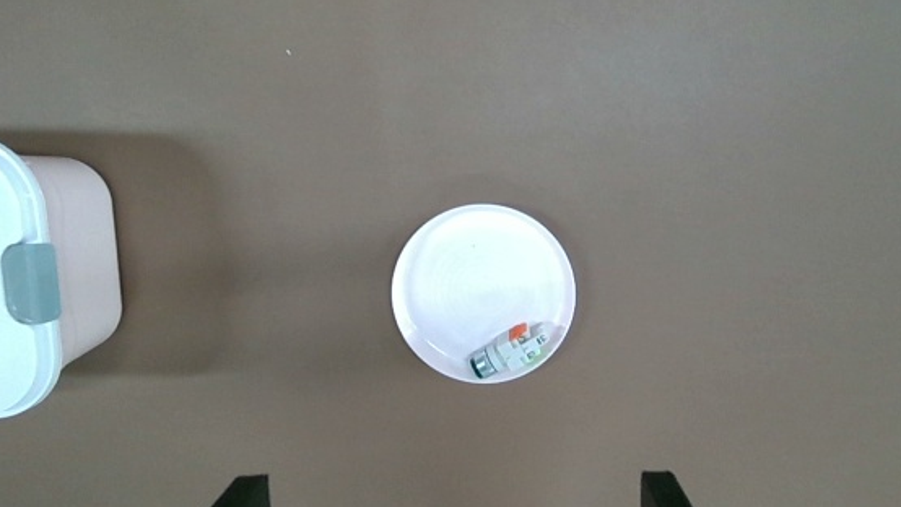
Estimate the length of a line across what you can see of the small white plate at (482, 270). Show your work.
True size ≈ 18.4 cm
Opposite edges: (392, 294), (574, 294)
Size in pixels = 574 - 392 = 182 px
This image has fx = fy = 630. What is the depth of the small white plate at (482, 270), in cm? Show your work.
Distance = focal length × true size / size in pixels = 630 × 18.4 / 182 = 63.7 cm
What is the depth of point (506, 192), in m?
0.632
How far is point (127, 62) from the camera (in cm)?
62.1
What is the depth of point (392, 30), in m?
0.608
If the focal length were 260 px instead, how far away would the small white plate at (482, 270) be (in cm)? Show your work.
Distance = focal length × true size / size in pixels = 260 × 18.4 / 182 = 26.3 cm
